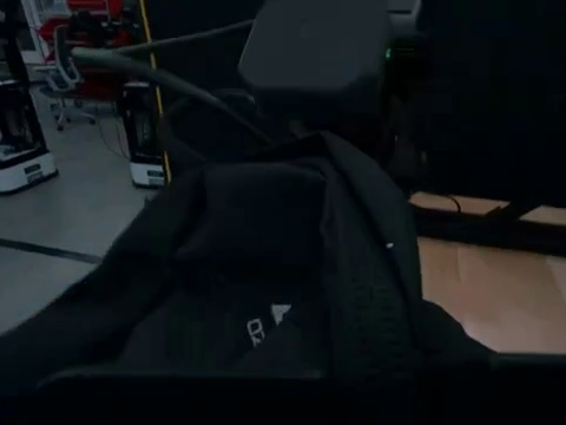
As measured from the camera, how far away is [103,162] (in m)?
3.879

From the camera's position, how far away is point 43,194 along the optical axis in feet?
10.652

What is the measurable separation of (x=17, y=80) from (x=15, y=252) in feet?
5.172

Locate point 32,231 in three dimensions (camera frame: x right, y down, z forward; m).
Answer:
(-1.702, 0.134, 2.675)

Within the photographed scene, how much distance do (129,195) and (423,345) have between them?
3.399m

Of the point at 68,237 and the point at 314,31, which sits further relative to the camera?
the point at 68,237

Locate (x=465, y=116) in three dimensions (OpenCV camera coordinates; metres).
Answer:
(0.346, -0.182, 0.706)

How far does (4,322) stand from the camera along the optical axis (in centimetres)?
185.9

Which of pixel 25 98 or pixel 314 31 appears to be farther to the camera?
pixel 25 98

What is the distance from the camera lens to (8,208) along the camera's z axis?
300.5 centimetres

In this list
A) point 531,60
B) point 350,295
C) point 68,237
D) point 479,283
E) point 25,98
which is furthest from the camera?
point 25,98

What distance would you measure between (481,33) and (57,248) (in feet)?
8.538

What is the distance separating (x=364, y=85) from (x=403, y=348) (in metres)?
0.122

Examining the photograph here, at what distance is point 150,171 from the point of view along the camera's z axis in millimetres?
3258

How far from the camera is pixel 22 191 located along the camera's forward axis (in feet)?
10.832

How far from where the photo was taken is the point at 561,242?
0.576 m

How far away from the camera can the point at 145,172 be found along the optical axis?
10.815 ft
